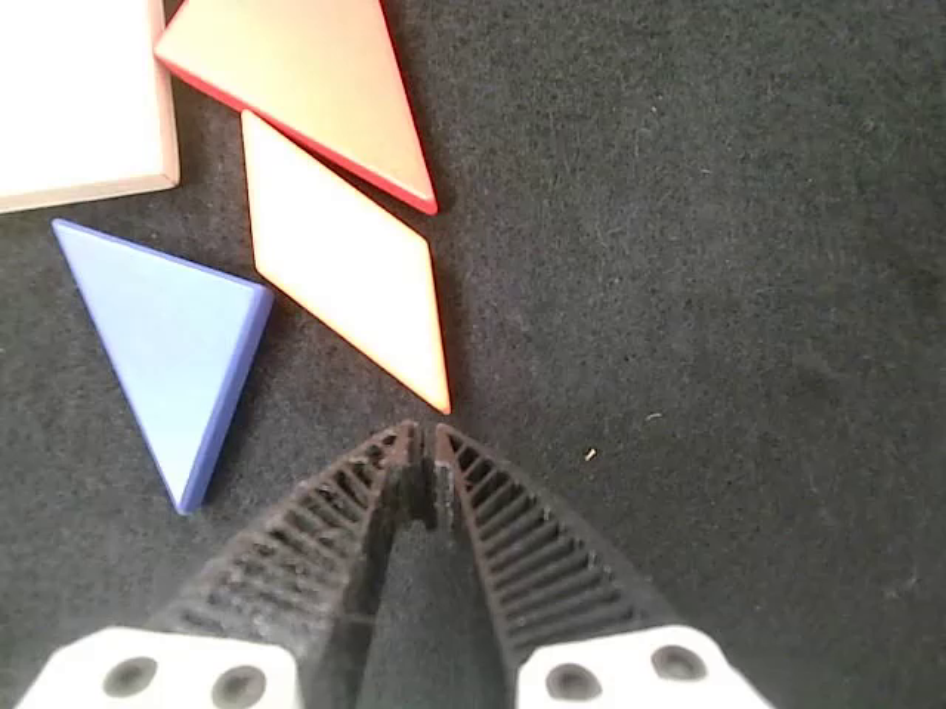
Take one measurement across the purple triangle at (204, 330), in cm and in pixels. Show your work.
True size ≈ 3.3 cm
Edge pixels: (114, 370), (269, 302)
Apparent size = √((269 − 114)² + (370 − 302)²) = 169 px
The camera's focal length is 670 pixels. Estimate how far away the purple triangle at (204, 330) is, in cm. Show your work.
Depth = focal length × true size ÷ apparent size = 670 × 3.3 ÷ 169 = 13.1 cm
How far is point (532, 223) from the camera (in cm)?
13.9
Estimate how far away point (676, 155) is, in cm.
13.9
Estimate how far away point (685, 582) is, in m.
0.132
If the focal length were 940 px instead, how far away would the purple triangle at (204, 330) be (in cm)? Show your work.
Depth = focal length × true size ÷ apparent size = 940 × 3.3 ÷ 169 = 18.4 cm
